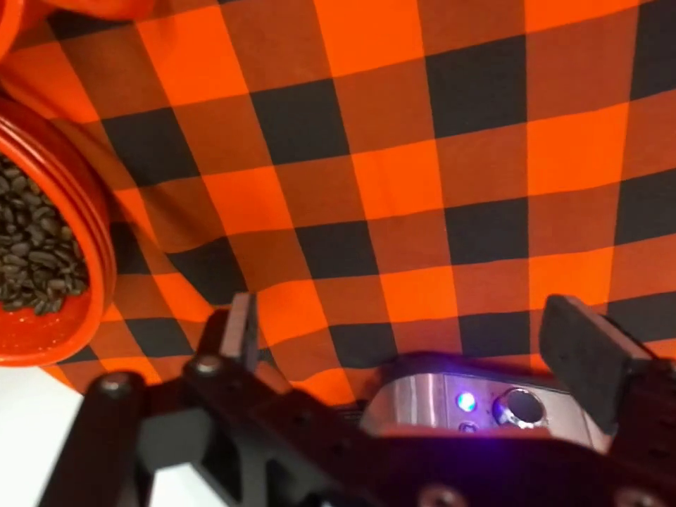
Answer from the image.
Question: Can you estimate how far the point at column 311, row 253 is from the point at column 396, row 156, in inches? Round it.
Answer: Approximately 3 in

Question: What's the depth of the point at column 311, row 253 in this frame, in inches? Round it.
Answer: Approximately 11 in

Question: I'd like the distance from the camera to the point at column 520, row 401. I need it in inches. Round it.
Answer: Approximately 12 in

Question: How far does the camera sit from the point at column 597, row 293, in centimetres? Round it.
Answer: Approximately 29 cm

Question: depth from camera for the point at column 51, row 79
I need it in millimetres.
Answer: Approximately 234 mm

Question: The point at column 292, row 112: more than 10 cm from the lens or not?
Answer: Yes

